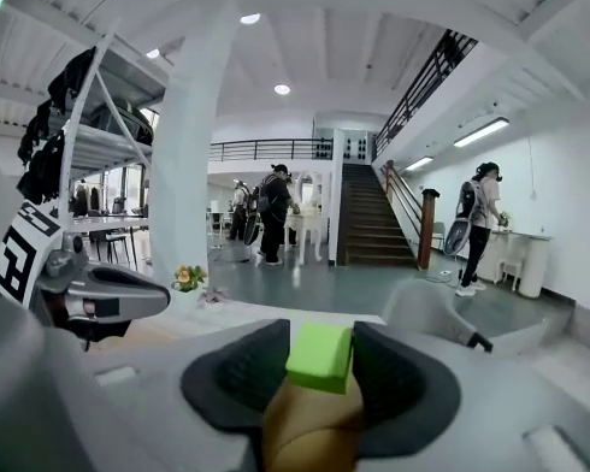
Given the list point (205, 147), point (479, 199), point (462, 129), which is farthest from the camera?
point (462, 129)

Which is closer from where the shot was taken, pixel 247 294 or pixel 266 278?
pixel 247 294

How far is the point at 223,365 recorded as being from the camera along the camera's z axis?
55 millimetres

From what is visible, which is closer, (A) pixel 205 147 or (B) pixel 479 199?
(A) pixel 205 147

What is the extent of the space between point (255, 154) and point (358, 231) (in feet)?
15.53

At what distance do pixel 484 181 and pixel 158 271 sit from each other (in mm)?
2805

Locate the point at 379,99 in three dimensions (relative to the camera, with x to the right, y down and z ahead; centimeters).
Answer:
(279.9, -479.8, 494.3)

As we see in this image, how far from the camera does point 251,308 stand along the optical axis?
58.6 cm

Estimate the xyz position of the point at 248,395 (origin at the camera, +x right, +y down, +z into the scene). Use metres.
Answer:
(-0.023, 0.069, 0.065)

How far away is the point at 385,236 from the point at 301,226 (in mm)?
1595

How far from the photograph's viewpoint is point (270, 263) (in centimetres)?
283.2

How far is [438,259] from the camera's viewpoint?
9.437ft

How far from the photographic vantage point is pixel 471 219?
137.1 cm

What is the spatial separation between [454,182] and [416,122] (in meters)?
1.51

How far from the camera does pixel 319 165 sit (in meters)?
5.64

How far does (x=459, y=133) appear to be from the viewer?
219.9cm

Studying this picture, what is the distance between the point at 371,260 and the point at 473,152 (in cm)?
284.2

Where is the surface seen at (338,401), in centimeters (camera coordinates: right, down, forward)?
(6.7, 29.7, 25.2)

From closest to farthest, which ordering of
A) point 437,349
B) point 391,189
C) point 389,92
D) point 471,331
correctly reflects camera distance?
point 437,349 < point 471,331 < point 391,189 < point 389,92

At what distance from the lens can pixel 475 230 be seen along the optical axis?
136.0 centimetres

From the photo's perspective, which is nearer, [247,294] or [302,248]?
[247,294]

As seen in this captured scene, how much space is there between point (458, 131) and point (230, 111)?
7.13 meters

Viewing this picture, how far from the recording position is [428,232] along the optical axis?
7.691 feet
